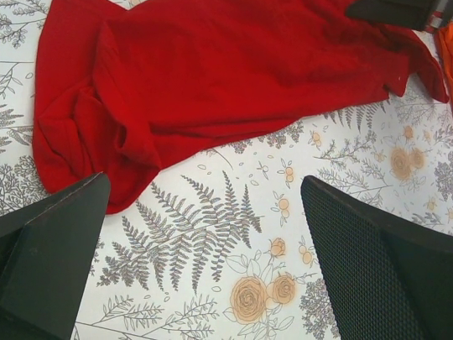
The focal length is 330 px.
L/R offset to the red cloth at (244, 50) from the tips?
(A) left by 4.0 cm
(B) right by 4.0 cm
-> B
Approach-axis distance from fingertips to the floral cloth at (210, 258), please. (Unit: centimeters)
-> 2.6 cm
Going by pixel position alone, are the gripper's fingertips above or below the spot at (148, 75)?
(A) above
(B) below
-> B
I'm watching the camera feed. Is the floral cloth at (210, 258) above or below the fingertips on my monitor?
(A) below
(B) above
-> A
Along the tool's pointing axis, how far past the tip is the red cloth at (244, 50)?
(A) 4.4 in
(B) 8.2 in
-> B
